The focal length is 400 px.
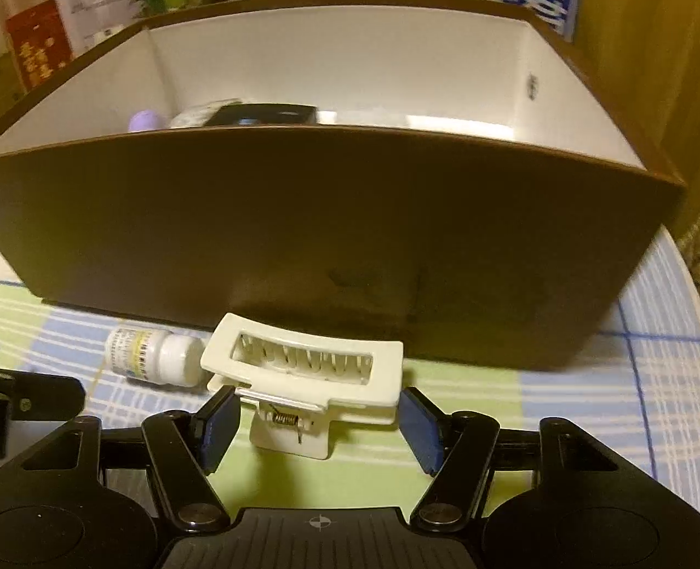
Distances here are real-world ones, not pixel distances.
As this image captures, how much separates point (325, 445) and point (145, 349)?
3.72 inches

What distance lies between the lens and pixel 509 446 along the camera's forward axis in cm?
8.3

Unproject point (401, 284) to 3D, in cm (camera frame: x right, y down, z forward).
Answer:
(1.9, 0.0, 15.6)

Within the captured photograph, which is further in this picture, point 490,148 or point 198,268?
point 198,268

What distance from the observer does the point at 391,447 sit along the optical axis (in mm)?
170

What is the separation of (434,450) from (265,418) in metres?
0.09

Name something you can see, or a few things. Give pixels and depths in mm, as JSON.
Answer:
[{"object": "checked tablecloth", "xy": [595, 411], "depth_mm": 174}, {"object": "brown box", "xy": [310, 236], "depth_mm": 143}, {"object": "small white pill bottle", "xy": [156, 354], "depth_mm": 175}]

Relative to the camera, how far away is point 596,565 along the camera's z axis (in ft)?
0.13

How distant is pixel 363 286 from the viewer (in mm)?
160

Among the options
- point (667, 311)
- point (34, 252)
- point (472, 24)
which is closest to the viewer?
point (34, 252)

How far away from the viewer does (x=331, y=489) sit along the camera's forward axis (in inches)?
6.18

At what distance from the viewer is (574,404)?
0.582 ft

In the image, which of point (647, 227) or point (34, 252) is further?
point (34, 252)

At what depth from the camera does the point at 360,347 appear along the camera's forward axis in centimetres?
16.0

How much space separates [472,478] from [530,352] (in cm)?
12.8

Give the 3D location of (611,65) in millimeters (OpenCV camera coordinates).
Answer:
(403, -332, 464)

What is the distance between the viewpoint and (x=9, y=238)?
0.17 metres

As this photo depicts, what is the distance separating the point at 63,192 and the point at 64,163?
0.062ft
